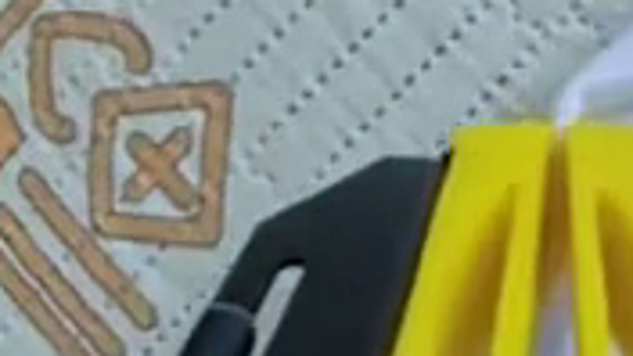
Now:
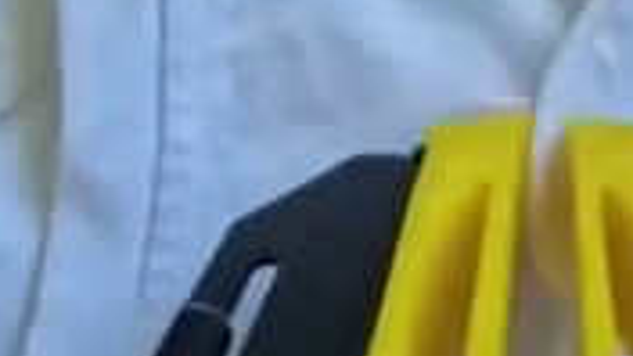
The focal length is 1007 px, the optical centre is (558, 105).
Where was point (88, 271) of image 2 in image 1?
out of view
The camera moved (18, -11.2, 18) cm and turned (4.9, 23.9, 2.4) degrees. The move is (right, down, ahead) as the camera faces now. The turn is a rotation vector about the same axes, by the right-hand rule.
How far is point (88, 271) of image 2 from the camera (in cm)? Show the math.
Match in image 1: out of view, so can't triangulate
Estimated depth ~ 14.4 cm
